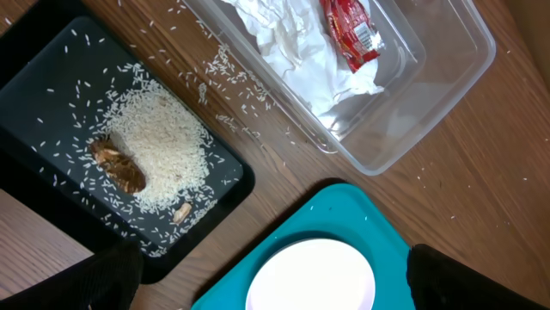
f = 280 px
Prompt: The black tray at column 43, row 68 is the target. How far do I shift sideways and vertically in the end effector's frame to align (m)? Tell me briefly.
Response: You'd move 0.238 metres to the left and 0.029 metres up.

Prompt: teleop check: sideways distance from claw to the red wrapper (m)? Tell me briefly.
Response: Best guess: 0.087 metres to the right.

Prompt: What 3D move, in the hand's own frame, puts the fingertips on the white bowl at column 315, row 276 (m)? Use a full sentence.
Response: It's 0.055 metres to the right, 0.253 metres down and 0.208 metres forward in the gripper's frame.

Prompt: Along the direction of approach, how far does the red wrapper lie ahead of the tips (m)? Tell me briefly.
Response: Around 0.273 metres to go.

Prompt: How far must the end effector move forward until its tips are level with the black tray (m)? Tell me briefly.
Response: About 0.220 metres, forward only.

